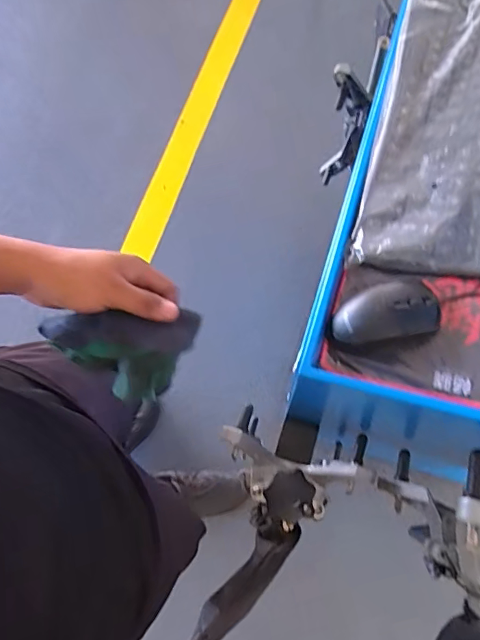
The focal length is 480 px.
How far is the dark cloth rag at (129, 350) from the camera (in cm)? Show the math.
Edge pixels: (39, 331), (200, 327)
Actual span: about 15.2 cm
Span in the image = sqrt((200 - 39)^2 + (331 - 327)^2) = 161 px
Distance = focal length * actual span / span in the image = 480 * 15.2 / 161 = 45.3 cm
